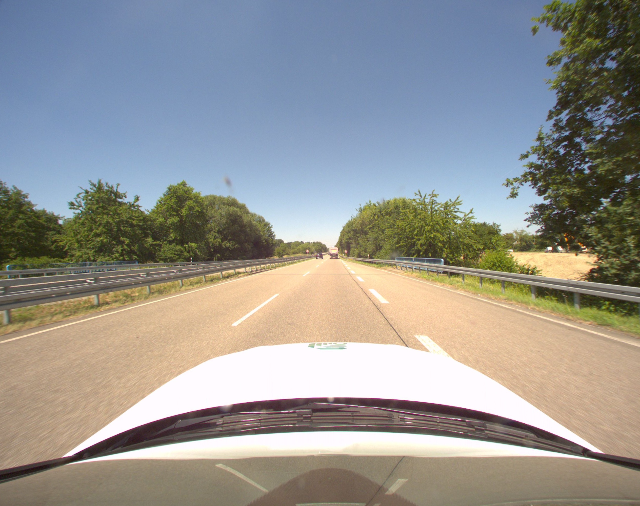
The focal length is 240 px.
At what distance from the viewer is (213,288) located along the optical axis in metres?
10.9

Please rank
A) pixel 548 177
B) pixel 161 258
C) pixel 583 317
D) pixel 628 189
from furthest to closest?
1. pixel 161 258
2. pixel 548 177
3. pixel 628 189
4. pixel 583 317

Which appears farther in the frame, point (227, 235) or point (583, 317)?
point (227, 235)

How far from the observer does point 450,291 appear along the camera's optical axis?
9964 millimetres

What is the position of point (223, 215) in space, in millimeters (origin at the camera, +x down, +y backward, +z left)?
(-7930, -52812, 22254)

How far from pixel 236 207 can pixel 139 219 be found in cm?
2598

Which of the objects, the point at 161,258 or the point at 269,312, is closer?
the point at 269,312

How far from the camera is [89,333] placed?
15.6ft

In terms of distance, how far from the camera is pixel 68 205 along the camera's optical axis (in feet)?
93.7

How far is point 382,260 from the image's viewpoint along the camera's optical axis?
1066 inches

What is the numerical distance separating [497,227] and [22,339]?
125 feet

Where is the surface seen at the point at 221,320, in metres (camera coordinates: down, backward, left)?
(1.60, -5.64, 2.43)

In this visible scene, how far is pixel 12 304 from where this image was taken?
5213mm

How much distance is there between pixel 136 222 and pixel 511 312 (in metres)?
39.9

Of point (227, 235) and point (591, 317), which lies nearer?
point (591, 317)

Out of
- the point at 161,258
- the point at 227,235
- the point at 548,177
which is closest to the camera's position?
the point at 548,177

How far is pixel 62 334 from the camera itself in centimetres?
474

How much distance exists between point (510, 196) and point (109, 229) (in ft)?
129

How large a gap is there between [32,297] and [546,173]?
16.9 meters

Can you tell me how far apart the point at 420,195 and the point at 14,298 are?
2858 cm

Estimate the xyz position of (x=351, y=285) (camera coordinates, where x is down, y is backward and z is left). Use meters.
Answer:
(1.63, -11.70, -1.34)

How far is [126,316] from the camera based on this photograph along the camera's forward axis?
6052 millimetres

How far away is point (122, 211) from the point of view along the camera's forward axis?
2973 centimetres
